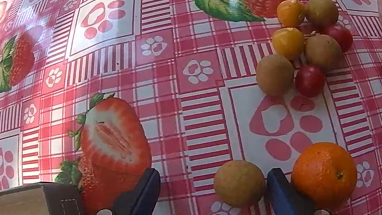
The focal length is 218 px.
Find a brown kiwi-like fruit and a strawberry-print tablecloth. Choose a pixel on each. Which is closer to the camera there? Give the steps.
Brown kiwi-like fruit: pixel (239, 182), depth ≈ 10.4 cm
Strawberry-print tablecloth: pixel (140, 72), depth ≈ 14.8 cm
Depths: 10.4 < 14.8
Answer: brown kiwi-like fruit
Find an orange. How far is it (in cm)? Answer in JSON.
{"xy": [324, 174], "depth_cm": 9.4}
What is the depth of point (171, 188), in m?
0.125
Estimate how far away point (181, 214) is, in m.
0.120
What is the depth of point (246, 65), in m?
0.145
